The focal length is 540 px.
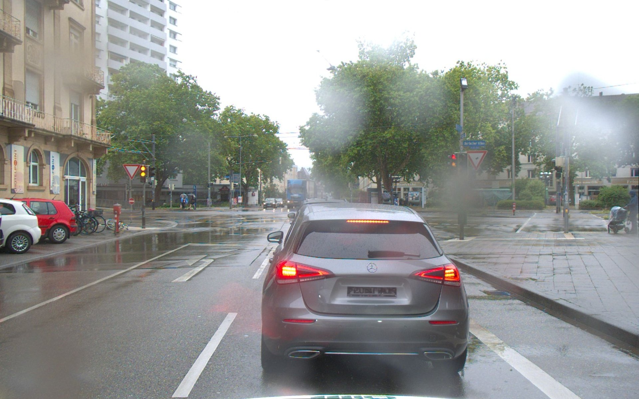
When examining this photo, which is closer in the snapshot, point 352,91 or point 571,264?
point 571,264

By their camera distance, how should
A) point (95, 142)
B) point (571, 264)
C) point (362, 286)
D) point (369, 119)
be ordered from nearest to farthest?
point (362, 286), point (571, 264), point (95, 142), point (369, 119)

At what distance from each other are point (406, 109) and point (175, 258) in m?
59.4

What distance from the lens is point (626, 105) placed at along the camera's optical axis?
22.1 feet

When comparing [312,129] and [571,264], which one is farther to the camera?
[312,129]

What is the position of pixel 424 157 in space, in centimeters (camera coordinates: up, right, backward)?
(511, 1359, -7320)

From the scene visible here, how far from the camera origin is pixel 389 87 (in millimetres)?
61302

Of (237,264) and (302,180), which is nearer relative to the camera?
(237,264)

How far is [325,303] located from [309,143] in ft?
199

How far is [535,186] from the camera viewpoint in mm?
63611

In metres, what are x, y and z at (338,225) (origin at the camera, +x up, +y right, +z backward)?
(-0.22, 0.11, -4.19)

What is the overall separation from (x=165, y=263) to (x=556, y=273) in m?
8.76

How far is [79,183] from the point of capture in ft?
110

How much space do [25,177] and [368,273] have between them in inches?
1070

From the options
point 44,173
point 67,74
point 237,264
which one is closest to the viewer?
point 237,264

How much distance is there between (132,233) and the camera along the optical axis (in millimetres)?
23316

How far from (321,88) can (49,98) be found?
135 ft

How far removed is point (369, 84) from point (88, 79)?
35.4 metres

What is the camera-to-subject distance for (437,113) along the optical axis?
196 ft

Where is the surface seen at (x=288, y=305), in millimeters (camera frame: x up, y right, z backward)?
(-795, -277, -4106)

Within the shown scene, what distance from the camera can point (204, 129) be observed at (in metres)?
79.6

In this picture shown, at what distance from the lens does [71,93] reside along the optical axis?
32331 mm

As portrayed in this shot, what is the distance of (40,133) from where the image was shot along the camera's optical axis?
27.2 meters
